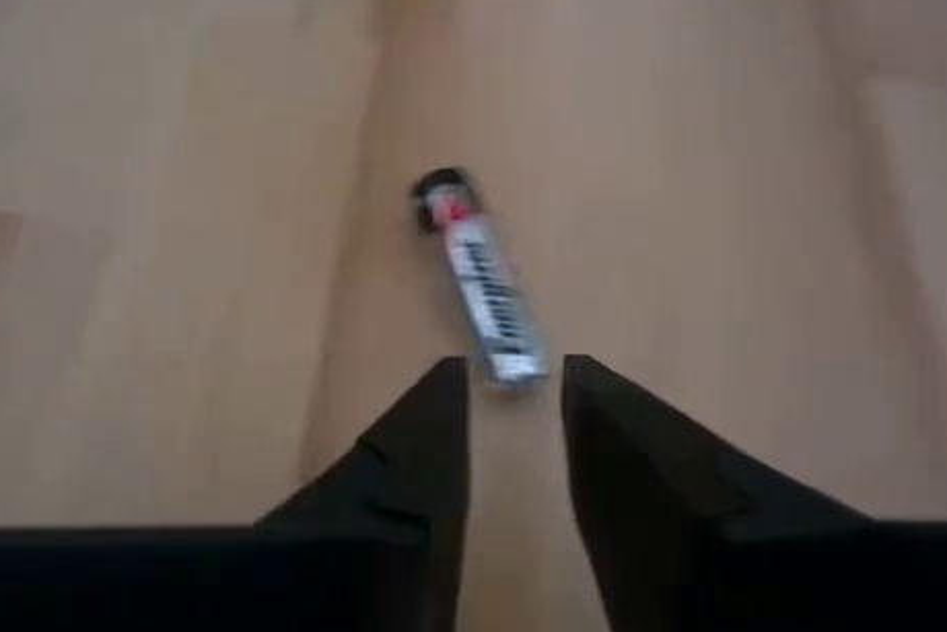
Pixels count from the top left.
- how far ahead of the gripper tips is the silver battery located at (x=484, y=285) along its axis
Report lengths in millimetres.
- About 41 millimetres
